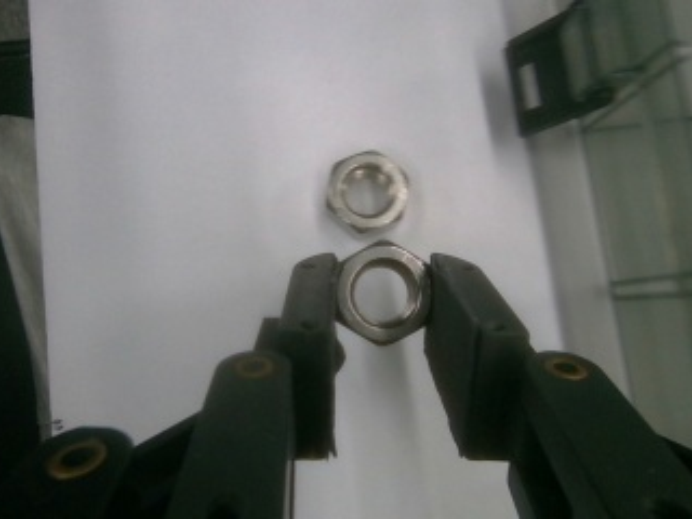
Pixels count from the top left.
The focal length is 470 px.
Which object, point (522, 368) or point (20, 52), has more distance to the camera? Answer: Probably point (20, 52).
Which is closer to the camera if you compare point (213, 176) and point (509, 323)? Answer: Point (509, 323) is closest.
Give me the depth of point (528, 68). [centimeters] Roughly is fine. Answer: Somewhere near 13 cm.
